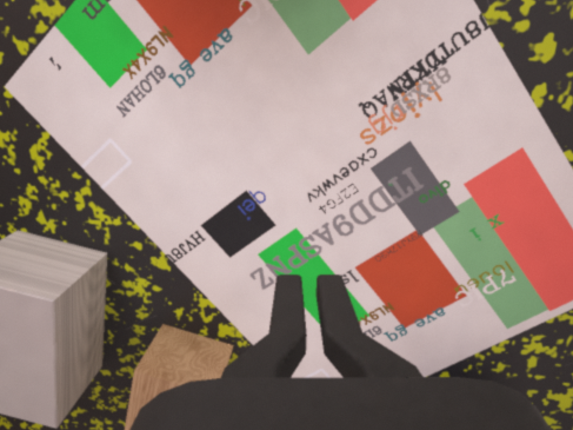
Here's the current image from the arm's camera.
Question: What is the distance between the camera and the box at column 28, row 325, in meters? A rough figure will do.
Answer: 0.20 meters

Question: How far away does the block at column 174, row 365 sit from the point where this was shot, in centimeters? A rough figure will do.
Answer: 23 centimeters

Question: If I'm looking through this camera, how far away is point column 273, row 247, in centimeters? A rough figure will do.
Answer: 23 centimeters

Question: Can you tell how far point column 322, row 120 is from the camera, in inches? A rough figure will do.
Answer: 8 inches

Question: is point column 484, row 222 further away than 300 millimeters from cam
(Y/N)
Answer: N

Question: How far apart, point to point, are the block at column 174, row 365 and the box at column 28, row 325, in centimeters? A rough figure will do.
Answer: 8 centimeters

